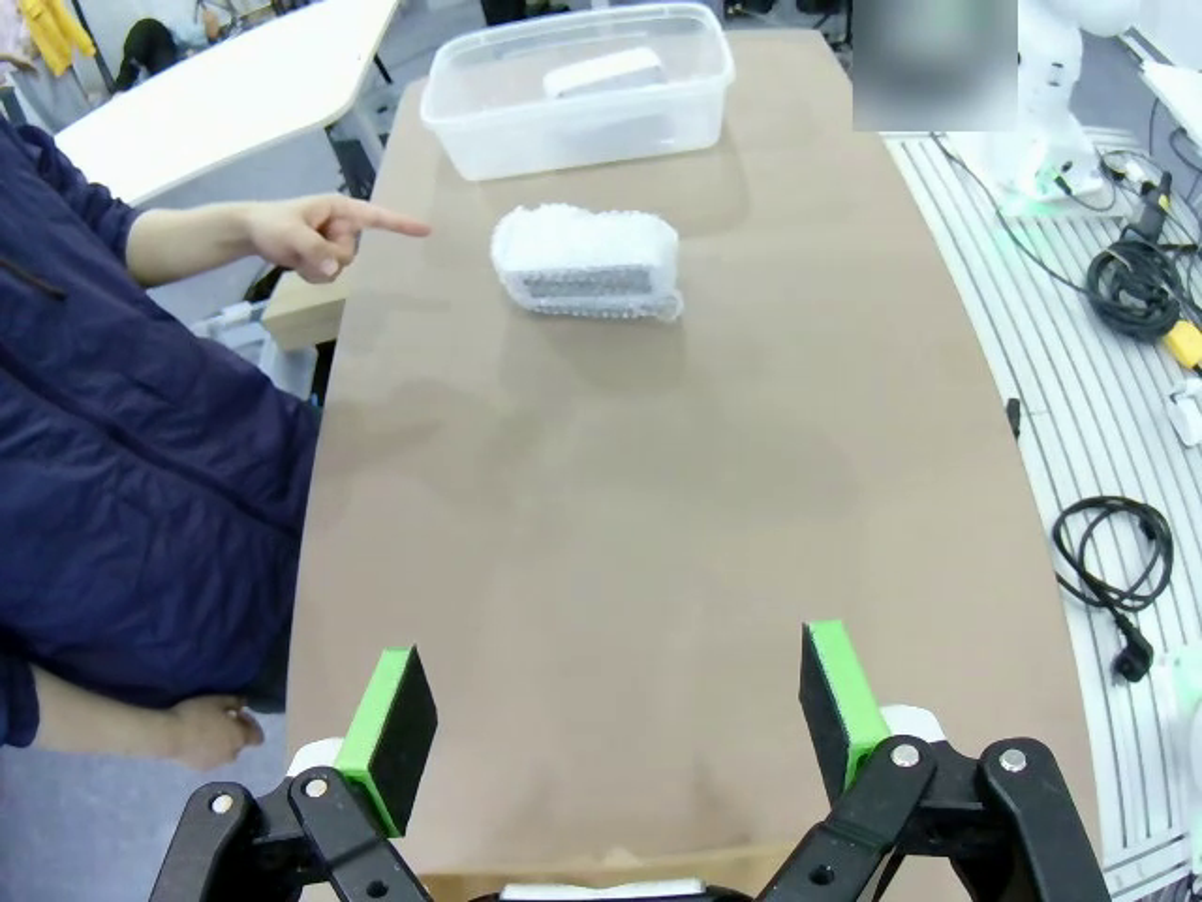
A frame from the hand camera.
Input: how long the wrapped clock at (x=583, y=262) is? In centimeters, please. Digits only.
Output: 15.5
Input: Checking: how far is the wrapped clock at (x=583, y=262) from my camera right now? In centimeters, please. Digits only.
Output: 53.6
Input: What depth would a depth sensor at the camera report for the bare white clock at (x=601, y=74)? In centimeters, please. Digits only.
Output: 66.6
